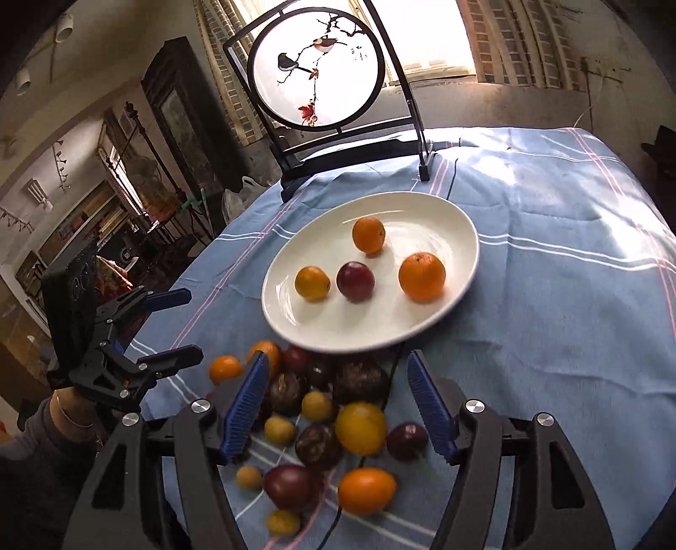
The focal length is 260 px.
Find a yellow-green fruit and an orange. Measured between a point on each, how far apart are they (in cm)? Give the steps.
Yellow-green fruit: at (280, 430), depth ≈ 18.8 cm
Orange: at (421, 272), depth ≈ 22.5 cm
Difference in the image plane ≈ 17.9 cm
Depth difference = 22.5 - 18.8 = 3.7 cm
Total distance = sqrt(difference in the image plane^2 + depth difference^2) = sqrt(17.9^2 + 3.7^2) = 18.3 cm
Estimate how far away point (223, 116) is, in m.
1.339
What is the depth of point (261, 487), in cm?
16.7
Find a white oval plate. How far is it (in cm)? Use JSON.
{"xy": [421, 222], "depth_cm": 31.8}
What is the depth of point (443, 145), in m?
0.512
